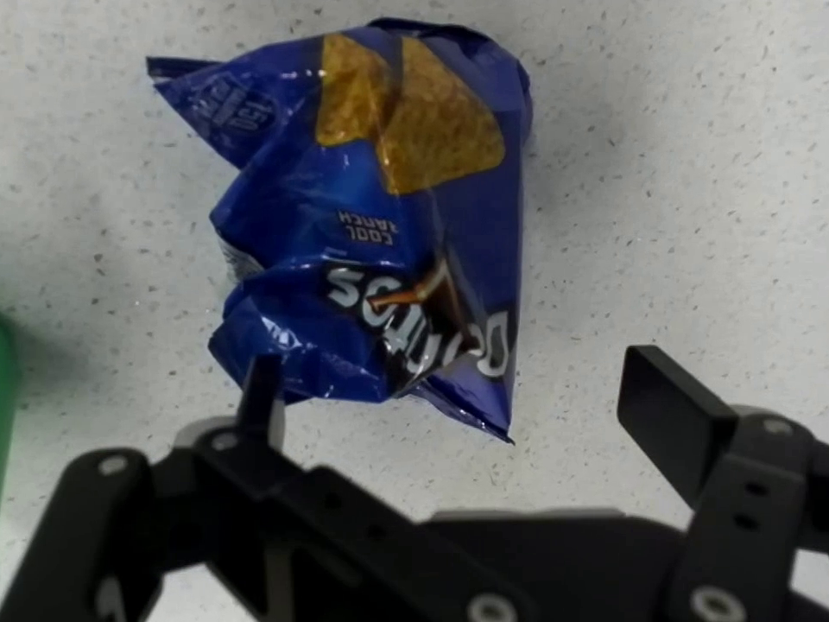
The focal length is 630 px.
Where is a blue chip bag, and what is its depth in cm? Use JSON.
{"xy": [365, 119], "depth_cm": 14.2}
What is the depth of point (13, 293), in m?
0.203
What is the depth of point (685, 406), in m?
0.132
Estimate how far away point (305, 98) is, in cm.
14.5
